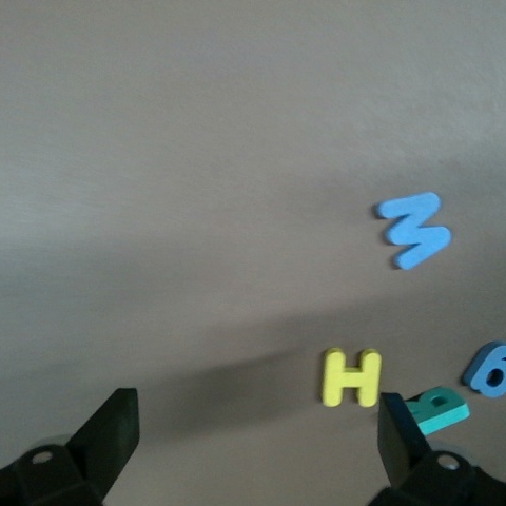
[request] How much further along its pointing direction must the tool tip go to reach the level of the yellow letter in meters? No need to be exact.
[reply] Approx. 0.06 metres.
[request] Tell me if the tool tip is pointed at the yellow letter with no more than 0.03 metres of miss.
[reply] No
